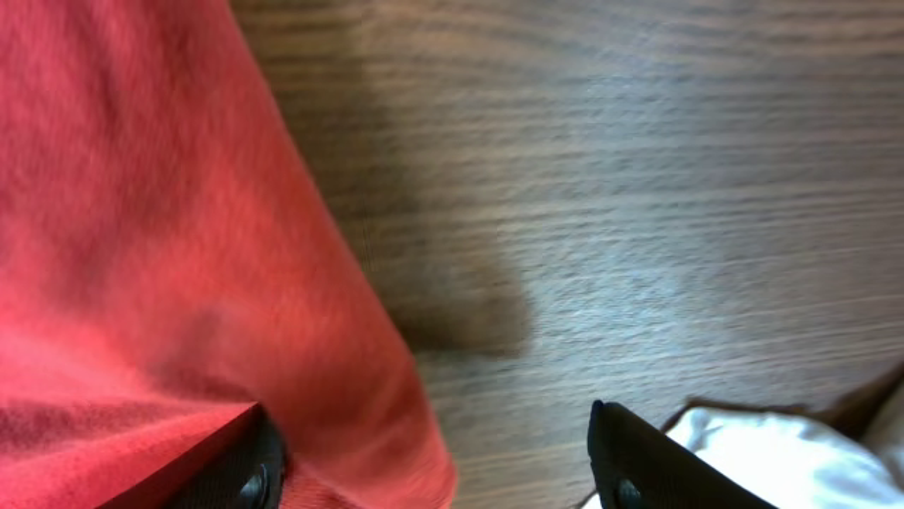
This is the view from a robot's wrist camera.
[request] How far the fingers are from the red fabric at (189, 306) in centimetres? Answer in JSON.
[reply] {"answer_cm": 5.4}
